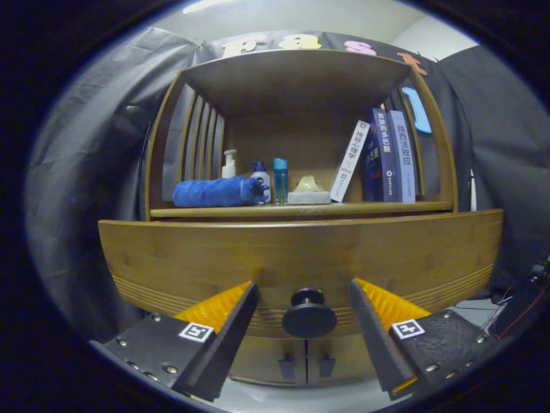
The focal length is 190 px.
In this image, the depth of the spot at pixel (179, 277) is roughly 15.8 cm.
Looking through the camera, the spot at pixel (384, 314) is about 7.9 cm away.
From where the picture was taken, the spot at pixel (270, 305) is about 14.8 cm away.
The distance between the lens and the spot at pixel (299, 148) is 59.8 cm.
The depth of the spot at pixel (215, 288) is 15.4 cm.
The spot at pixel (249, 109) sits 57.0 cm from the camera.
